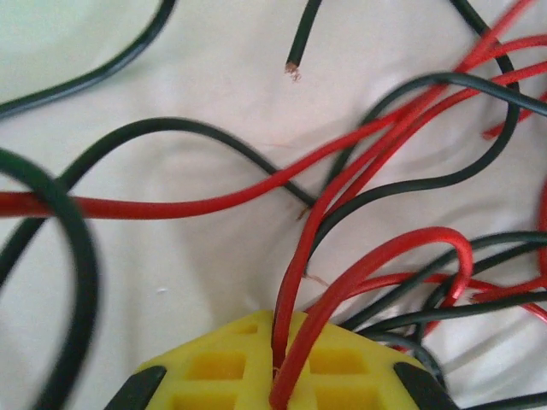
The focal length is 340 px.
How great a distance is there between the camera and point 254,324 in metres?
0.082

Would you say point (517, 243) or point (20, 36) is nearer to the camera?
point (20, 36)

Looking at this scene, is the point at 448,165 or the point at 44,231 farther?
the point at 448,165

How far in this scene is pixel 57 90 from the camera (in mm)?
86

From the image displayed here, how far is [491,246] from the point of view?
109 mm

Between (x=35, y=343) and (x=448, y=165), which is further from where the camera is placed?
(x=448, y=165)

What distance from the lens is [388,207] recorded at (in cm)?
10.3

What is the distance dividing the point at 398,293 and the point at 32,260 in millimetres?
100

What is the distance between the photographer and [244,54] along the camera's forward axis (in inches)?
3.81

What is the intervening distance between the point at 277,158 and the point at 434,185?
47 millimetres

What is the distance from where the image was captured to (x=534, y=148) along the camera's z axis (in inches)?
4.44

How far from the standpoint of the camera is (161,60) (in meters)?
0.093

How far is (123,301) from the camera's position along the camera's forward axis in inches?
3.54

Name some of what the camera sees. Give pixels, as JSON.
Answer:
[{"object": "red cable", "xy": [297, 283]}]

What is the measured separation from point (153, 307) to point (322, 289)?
0.048 m

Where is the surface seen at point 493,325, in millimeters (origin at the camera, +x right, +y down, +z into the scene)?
(72, 39, 109)

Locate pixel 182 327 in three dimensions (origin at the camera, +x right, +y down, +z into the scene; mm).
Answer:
(-25, 34, 92)
